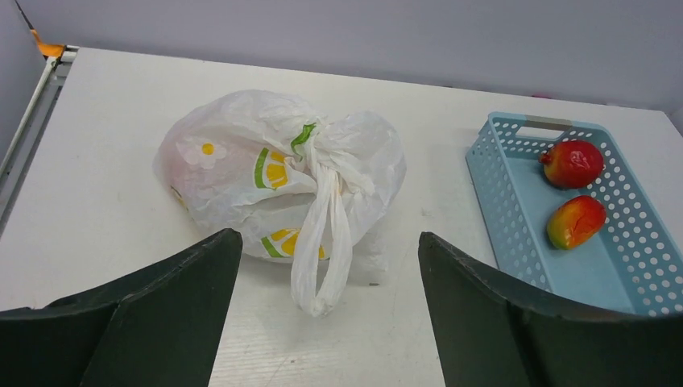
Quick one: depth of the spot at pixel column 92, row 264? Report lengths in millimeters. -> 357 millimeters.
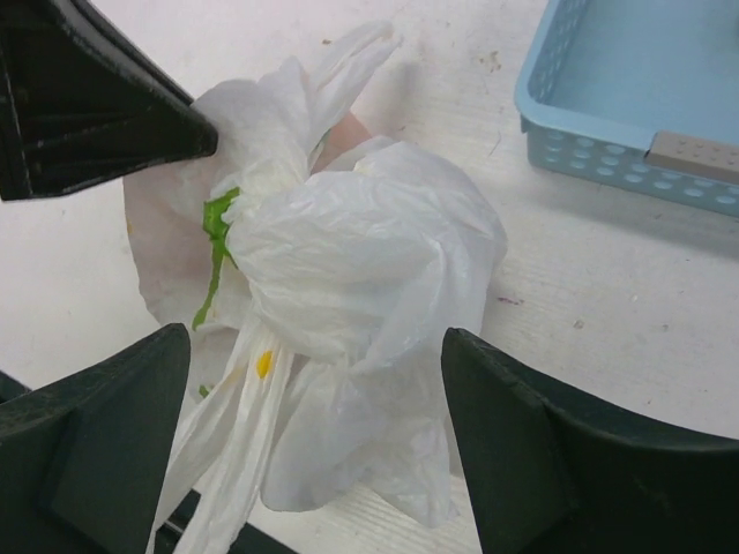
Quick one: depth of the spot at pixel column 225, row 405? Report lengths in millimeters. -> 209 millimeters.
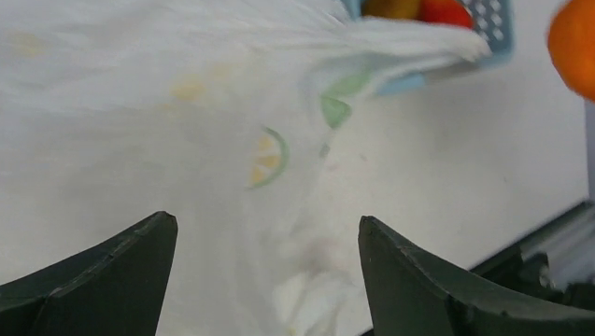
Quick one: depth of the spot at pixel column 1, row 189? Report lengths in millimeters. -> 266 millimeters.
